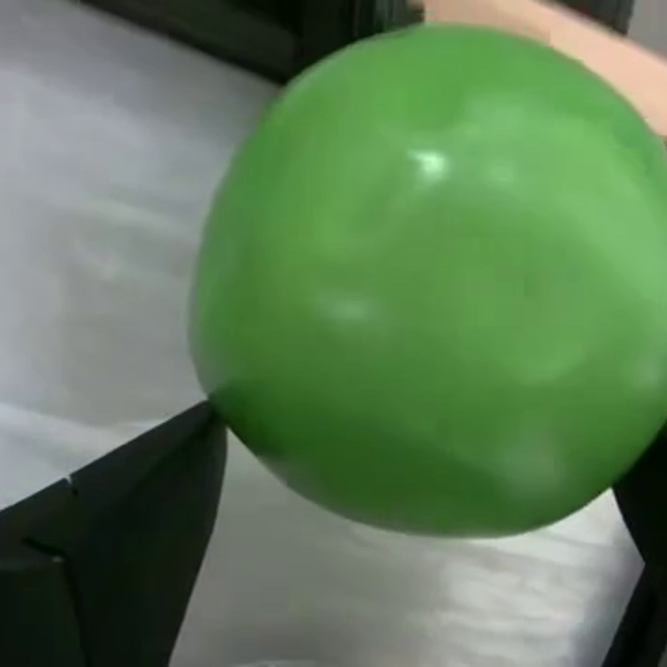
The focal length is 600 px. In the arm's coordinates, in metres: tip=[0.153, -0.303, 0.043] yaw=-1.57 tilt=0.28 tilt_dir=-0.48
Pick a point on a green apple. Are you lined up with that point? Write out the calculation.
Green apple: pixel (453, 278)
Going straight down, the gripper lands at: (432, 433)
Offset right in the image ≈ -0.006 m (measured parallel to the ground, though from here the point appears right of the landing spot)
Offset up in the image ≈ 0.029 m
Image right, in the arm's axes = (cos(yaw), sin(yaw)) = (cos(-1.57), sin(-1.57)) = (0.001, -1.000)
Image up, in the arm's axes = (-sin(yaw), cos(yaw)) = (1.000, 0.001)
Move = offset right × image right + offset up × image up = -0.006 × (0.001, -1.000) + 0.029 × (1.000, 0.001) = (0.029, 0.006) m
Target = tip + move = (0.153, -0.303) + (0.029, 0.006) = (0.182, -0.297) m
Distance to move = √(0.029² + 0.006²) = 0.030 m
Lined up (within 0.02 m)? 0.030 ≥ 0.02, so no
